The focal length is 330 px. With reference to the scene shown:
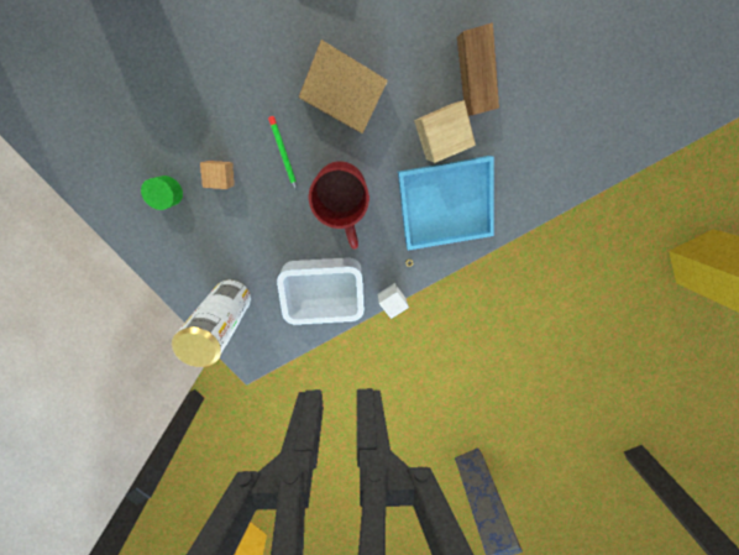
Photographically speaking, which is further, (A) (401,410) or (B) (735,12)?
(A) (401,410)

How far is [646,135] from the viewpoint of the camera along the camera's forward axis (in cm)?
42.9

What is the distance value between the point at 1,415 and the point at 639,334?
2.238m

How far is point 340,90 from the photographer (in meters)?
0.361

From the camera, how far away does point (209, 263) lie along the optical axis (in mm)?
465

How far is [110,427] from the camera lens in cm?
52.8

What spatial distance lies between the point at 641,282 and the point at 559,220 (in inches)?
21.84

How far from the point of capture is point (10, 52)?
0.356 metres

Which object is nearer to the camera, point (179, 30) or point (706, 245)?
point (179, 30)

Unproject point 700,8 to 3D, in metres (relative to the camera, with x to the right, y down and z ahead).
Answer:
(0.368, -0.299, 0.378)

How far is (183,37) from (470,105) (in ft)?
1.066

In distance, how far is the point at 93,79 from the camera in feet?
1.215

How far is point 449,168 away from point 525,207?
0.123 meters

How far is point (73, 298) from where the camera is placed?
0.580 metres

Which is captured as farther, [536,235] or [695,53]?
[536,235]

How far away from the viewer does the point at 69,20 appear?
0.348 meters

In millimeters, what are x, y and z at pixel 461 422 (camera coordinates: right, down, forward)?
(519, 816, 1880)

